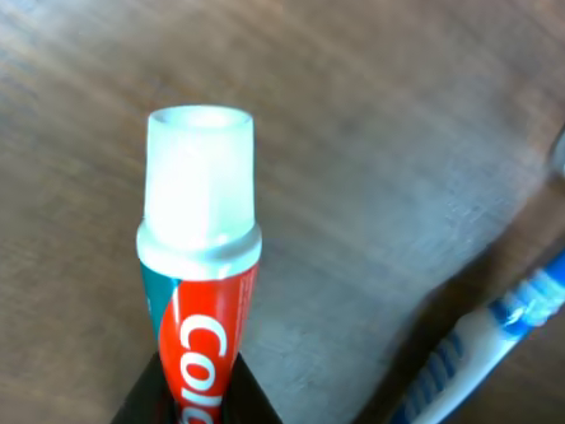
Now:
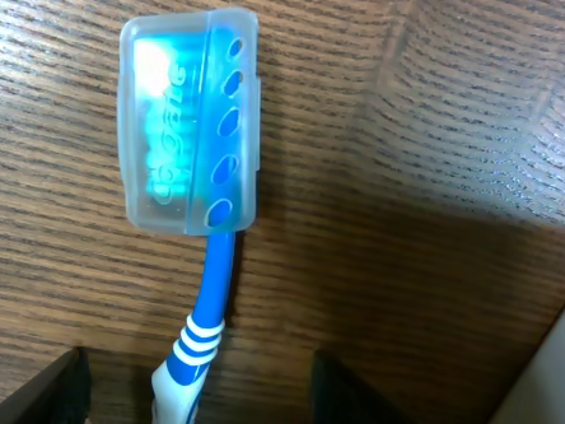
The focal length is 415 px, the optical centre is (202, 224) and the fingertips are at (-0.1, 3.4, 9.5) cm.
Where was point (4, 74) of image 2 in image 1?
out of view
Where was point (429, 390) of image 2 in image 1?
out of view
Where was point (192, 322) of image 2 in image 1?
[546, 276]
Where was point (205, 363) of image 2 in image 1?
[532, 326]
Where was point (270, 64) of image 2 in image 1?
out of view
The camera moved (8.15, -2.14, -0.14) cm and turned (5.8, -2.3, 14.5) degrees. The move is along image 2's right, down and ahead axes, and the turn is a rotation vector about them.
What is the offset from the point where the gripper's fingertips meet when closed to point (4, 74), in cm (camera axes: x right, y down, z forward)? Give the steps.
In image 1: out of view, so can't triangulate
Depth by eye ≈ 7.8 cm
Right of the camera = (x - centre x) · depth / focal length = (4 - 202) · 7.8 / 415 = -3.7 cm
Down from the camera = (y - centre y) · depth / focal length = (74 - 224) · 7.8 / 415 = -2.8 cm
Offset = (right, down, depth) - fingertips = (-3.7, -2.8, 7.8) - (-0.1, 3.4, 9.5) = (-3.6, -6.2, -1.7) cm
Would closing now pinch that exact spot? no
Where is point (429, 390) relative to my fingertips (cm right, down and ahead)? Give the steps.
In image 1: out of view, so can't triangulate
Depth by eye ≈ 11.2 cm
Right of the camera = (x - centre x) · depth / focal length = (429 - 202) · 11.2 / 415 = 6.1 cm
Down from the camera = (y - centre y) · depth / focal length = (390 - 224) · 11.2 / 415 = 4.5 cm
Offset = (right, down, depth) - fingertips = (6.1, 4.5, 11.2) - (-0.1, 3.4, 9.5) = (6.2, 1.1, 1.7) cm
Would closing now pinch that exact spot? no
